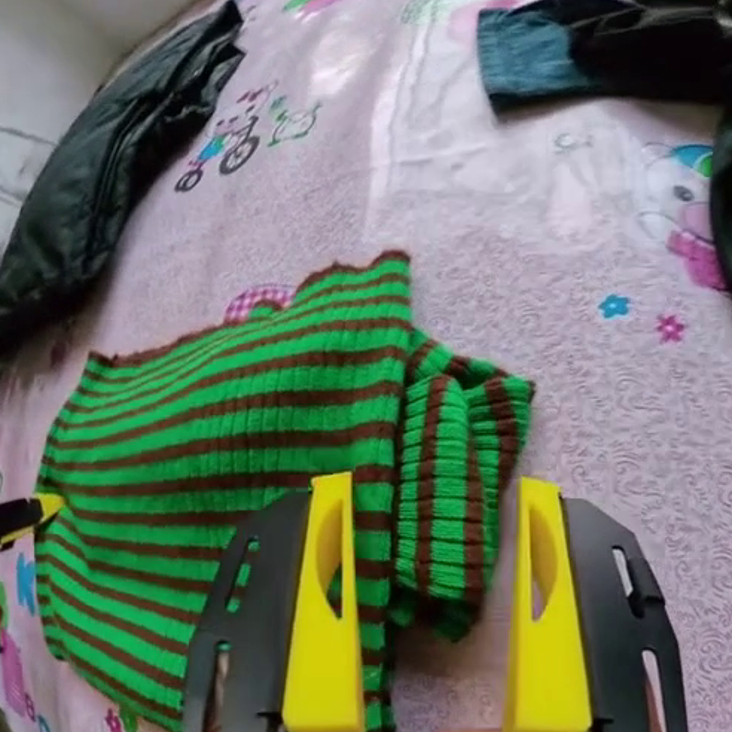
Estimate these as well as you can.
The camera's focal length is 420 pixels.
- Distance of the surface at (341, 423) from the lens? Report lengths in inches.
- 8 inches
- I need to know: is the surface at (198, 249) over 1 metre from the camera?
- no
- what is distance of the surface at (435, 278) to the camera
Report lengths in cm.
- 28 centimetres
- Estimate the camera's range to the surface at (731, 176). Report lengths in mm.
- 191 millimetres
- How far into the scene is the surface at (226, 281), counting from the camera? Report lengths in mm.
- 394 millimetres
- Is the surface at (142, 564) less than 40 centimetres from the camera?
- yes
